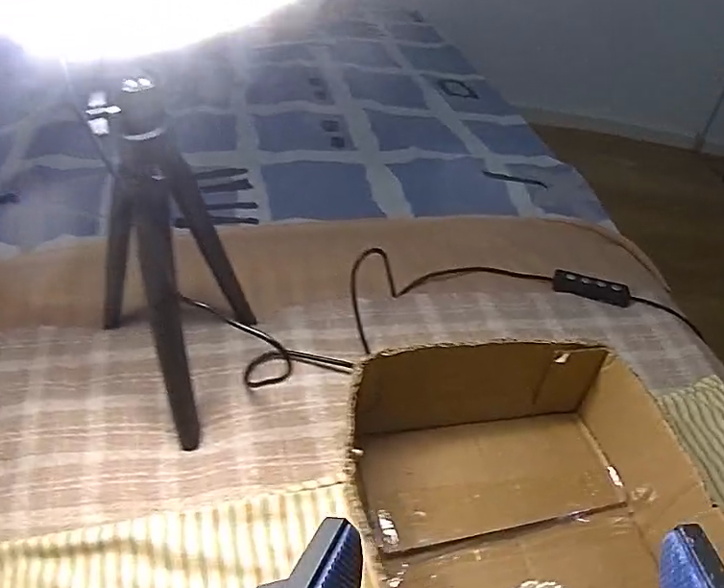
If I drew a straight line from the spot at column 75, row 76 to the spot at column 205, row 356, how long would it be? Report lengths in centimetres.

21.1 centimetres.

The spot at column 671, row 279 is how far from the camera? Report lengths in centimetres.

117.6 centimetres.

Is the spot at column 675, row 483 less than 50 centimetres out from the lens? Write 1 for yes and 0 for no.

1

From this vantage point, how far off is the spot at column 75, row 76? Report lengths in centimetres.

24.3 centimetres.

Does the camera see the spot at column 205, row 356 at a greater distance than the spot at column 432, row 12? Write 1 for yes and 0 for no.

0

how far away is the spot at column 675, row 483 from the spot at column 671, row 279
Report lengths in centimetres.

103.7 centimetres.

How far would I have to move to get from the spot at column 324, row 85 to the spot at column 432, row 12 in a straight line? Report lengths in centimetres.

80.5 centimetres.

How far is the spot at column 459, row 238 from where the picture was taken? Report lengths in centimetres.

53.3 centimetres.

